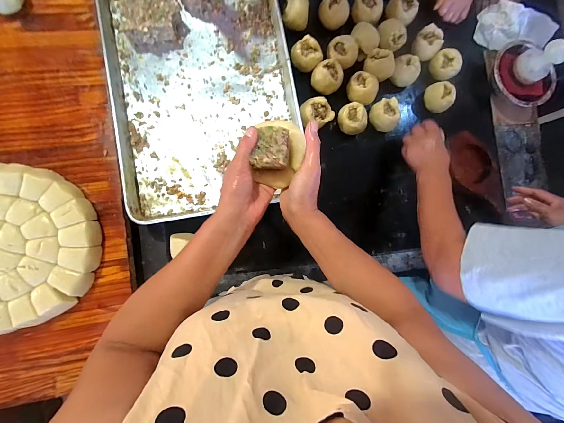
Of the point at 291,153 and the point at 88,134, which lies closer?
the point at 291,153

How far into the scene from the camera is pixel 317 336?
0.26 meters

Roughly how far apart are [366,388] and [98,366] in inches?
10.00

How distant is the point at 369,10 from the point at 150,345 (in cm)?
83.2

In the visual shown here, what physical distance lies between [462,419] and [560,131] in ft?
3.04

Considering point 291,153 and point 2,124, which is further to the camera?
point 2,124

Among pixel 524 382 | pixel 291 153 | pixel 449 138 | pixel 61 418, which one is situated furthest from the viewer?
pixel 449 138

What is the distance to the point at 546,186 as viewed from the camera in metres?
0.79

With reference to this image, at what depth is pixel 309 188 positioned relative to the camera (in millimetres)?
342

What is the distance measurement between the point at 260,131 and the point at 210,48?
0.45 metres

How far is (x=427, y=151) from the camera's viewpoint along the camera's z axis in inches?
22.27

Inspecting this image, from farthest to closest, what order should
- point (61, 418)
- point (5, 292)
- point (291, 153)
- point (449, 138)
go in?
point (449, 138) > point (5, 292) > point (291, 153) > point (61, 418)

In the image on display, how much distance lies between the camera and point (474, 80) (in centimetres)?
73.5

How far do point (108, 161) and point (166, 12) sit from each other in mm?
357

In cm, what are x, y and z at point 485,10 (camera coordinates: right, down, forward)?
(57.9, -57.3, 73.6)

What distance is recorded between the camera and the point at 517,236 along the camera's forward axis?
37.7cm

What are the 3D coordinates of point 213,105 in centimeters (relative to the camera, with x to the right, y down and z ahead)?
(-16.5, -25.7, 62.8)

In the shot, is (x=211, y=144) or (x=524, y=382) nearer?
(x=524, y=382)

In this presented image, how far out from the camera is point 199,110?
623mm

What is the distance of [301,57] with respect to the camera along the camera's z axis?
0.62 meters

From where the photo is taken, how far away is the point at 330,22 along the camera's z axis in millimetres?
655

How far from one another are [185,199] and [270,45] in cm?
44.0

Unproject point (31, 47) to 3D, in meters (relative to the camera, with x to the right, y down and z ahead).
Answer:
(-0.539, -0.353, 0.556)
